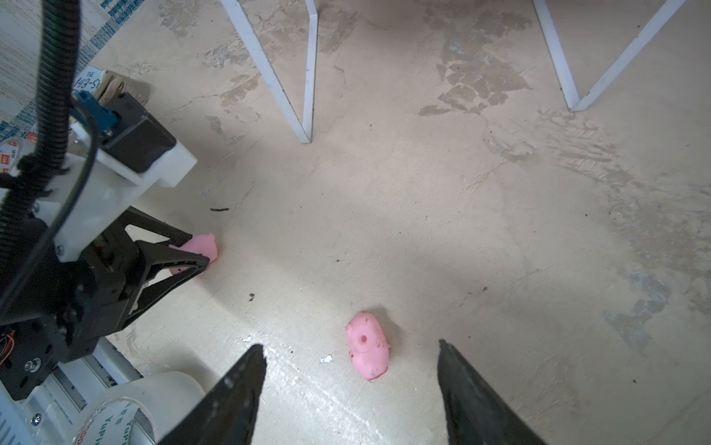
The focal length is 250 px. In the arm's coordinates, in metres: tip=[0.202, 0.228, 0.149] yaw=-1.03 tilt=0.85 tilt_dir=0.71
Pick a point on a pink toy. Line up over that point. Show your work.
Pink toy: pixel (366, 339)
Spot straight below the gripper: (374, 342)
Offset right in the image ~ -0.007 m
Offset up in the image ~ 0.002 m
Image right, in the arm's axes = (cos(yaw), sin(yaw)) = (cos(-1.03), sin(-1.03)) = (0.515, -0.857)
Image up, in the arm's axes = (-sin(yaw), cos(yaw)) = (0.857, 0.515)
Move = offset right * image right + offset up * image up = -0.007 * (0.515, -0.857) + 0.002 * (0.857, 0.515) = (-0.002, 0.007) m
Target = tip + move = (0.202, 0.228) + (-0.002, 0.007) = (0.200, 0.235) m
Distance to move = sqrt((-0.002)**2 + 0.007**2) = 0.007 m
Lined up before the move (within 0.02 m)? 0.007 < 0.02, so yes
